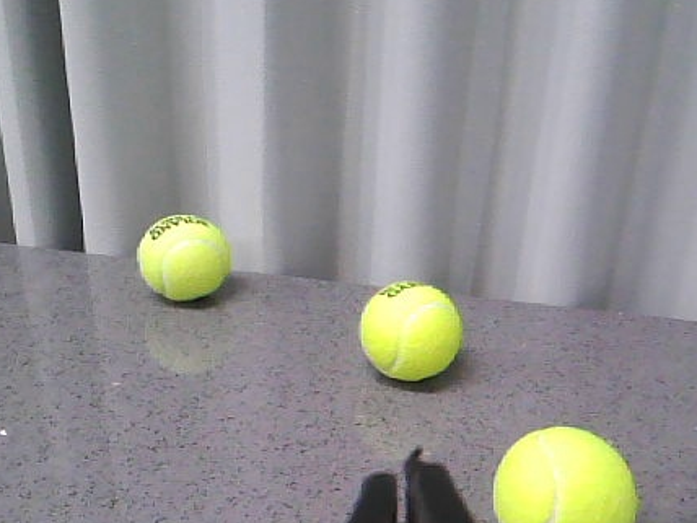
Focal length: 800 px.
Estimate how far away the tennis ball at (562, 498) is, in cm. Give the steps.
True size ~ 6.5 cm
Opposite edges: (494, 498), (637, 498)
Size in pixels = 637 - 494 = 143 px
Depth = focal length * true size / size in pixels = 800 * 6.5 / 143 = 36.4 cm
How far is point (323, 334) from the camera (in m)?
0.587
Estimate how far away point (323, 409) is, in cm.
49.6
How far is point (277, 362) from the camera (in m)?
0.547
